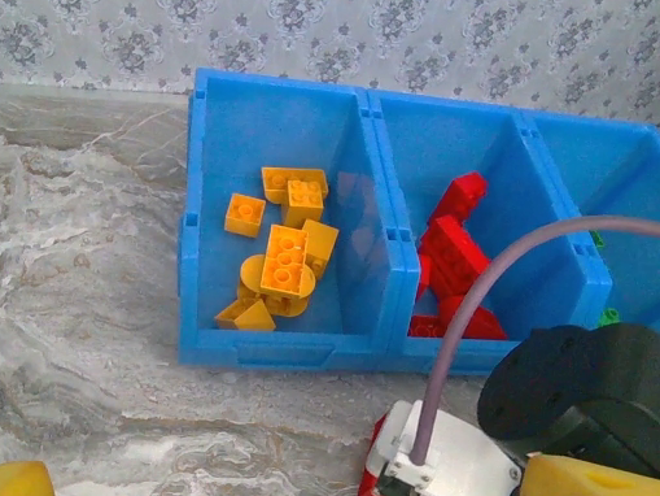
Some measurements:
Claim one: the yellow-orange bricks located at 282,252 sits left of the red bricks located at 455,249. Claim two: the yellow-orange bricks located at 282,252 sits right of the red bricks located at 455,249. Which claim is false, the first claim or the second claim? the second claim
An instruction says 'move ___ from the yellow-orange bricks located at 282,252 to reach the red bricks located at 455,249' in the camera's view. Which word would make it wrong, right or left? left
